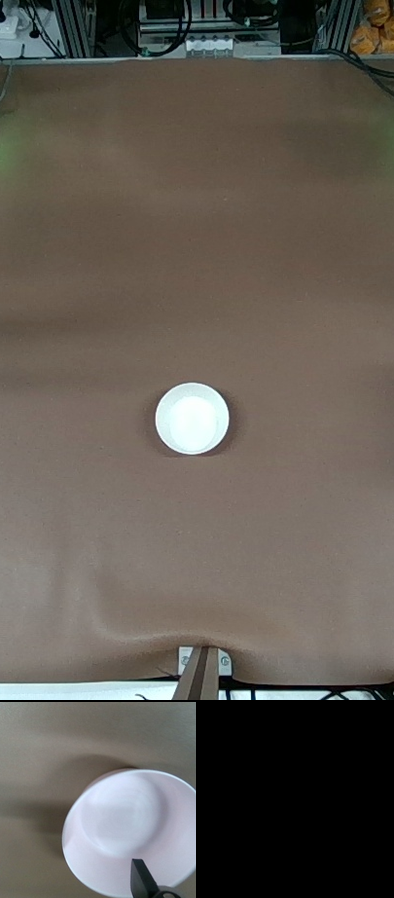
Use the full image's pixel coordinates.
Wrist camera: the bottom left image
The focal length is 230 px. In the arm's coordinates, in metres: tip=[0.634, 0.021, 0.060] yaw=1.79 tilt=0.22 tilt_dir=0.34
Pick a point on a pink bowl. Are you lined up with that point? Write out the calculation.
Pink bowl: at (137, 830)
Spot straight below the gripper: (65, 850)
Error right in the image ~ 0.072 m
Error up in the image ~ -0.004 m
Image right, in the arm's axes = (cos(yaw), sin(yaw)) = (cos(1.79), sin(1.79)) = (-0.217, 0.976)
Image up, in the arm's axes = (-sin(yaw), cos(yaw)) = (-0.976, -0.217)
Move = error right * image right + error up * image up = 0.072 * (-0.217, 0.976) + (-0.004) * (-0.976, -0.217) = (-0.012, 0.071) m
New position = tip + move = (0.634, 0.021) + (-0.012, 0.071) = (0.622, 0.092) m
Distance to move = sqrt((-0.012)**2 + 0.071**2) = 0.072 m
Lined up (within 0.02 m)? 0.072 >= 0.02, so no
